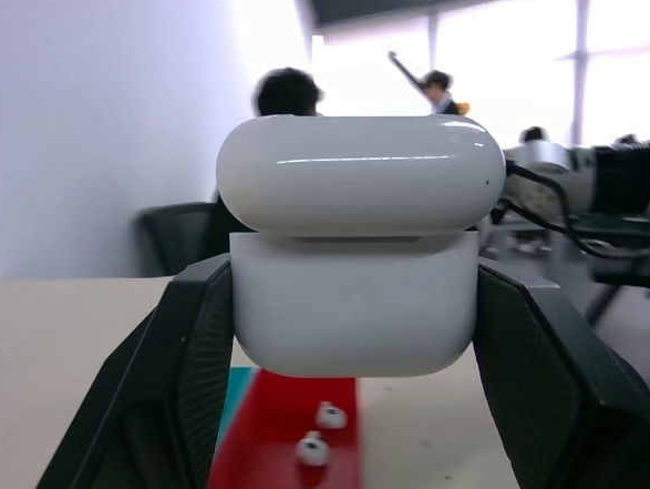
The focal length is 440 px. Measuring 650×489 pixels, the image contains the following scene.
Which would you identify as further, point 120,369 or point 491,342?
point 491,342

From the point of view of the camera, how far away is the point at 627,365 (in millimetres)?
62

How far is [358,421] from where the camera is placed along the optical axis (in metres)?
0.334

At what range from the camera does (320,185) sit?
0.076 m

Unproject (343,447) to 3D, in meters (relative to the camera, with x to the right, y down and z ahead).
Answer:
(0.013, 0.144, 0.310)

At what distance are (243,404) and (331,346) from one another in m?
0.257

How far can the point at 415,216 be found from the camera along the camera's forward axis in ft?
0.259

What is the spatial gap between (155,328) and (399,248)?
0.153 ft

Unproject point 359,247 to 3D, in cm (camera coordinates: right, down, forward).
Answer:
(0.7, 0.1, 8.7)

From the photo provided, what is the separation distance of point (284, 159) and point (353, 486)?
0.259 metres

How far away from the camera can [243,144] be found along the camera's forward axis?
0.079 m

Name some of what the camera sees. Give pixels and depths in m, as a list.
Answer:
- case (354, 253): 0.087 m

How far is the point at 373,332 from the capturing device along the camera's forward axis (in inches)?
3.39

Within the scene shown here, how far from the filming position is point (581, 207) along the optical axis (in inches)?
13.58

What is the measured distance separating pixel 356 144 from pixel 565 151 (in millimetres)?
327

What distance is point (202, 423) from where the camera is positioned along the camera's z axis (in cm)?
7.0
